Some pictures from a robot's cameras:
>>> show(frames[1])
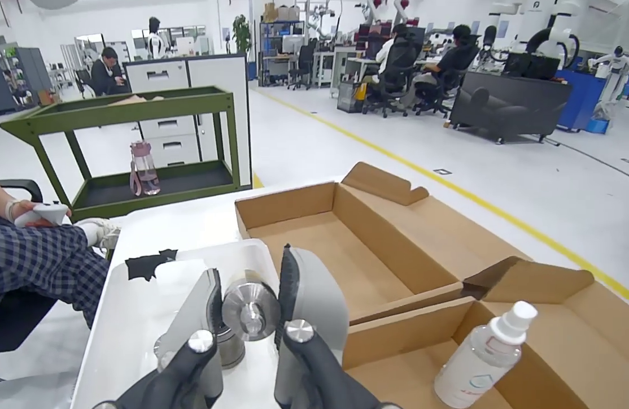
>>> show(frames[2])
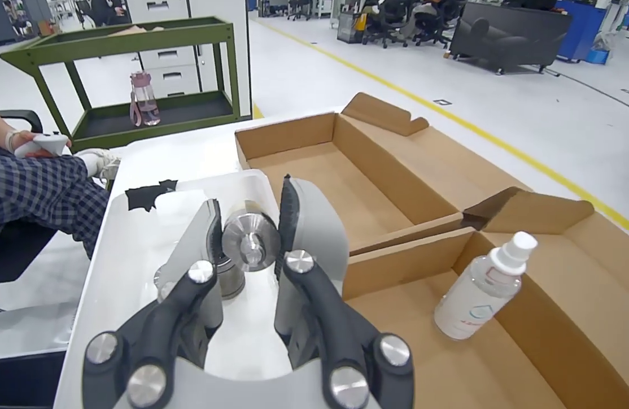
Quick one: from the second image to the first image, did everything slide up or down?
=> Down.
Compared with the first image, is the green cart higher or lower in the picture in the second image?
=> Higher.
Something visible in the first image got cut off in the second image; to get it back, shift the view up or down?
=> Up.
